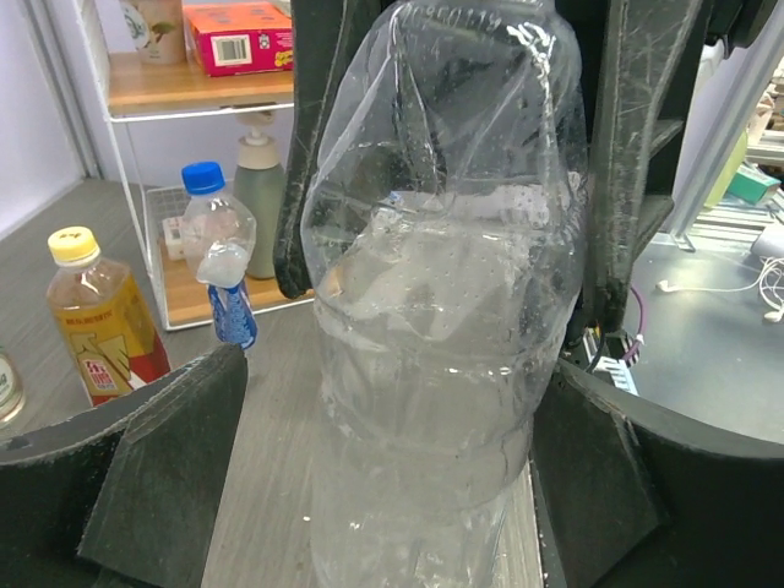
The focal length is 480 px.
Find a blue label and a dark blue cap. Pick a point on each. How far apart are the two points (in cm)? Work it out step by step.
Blue label: at (235, 325), depth ≈ 44.0 cm
Dark blue cap: at (202, 178), depth ≈ 36.9 cm
Gap in the image plane ≈ 11.8 cm
Depth gap = 44.0 - 36.9 = 7.1 cm
Straight-line distance = sqrt(gap in the image plane^2 + depth gap^2) = sqrt(11.8^2 + 7.1^2) = 13.8 cm
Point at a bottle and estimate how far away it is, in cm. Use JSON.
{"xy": [93, 297], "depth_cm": 36.8}
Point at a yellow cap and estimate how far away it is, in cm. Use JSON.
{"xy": [71, 244], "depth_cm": 35.1}
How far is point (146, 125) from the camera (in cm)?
79.1
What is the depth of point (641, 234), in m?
0.124
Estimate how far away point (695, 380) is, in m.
0.542
